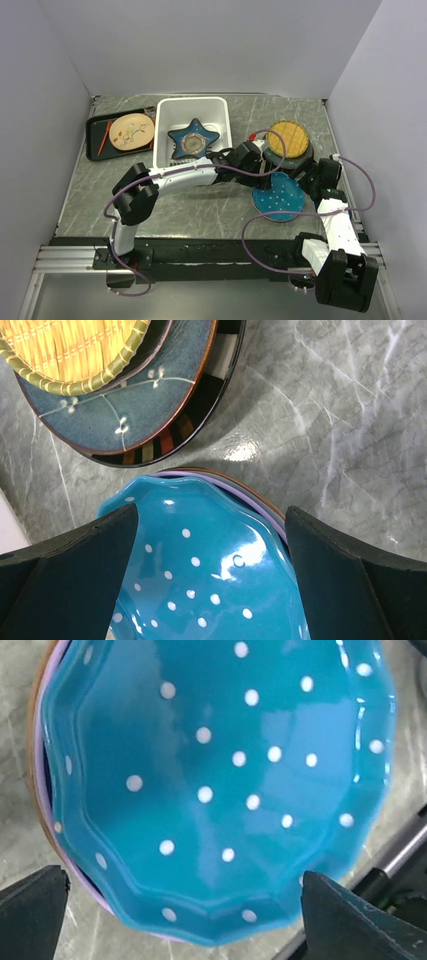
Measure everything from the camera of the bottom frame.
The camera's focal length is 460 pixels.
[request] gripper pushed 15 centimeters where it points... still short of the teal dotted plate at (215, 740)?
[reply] no
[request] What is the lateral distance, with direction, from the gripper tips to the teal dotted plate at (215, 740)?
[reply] 1.1 centimeters to the right
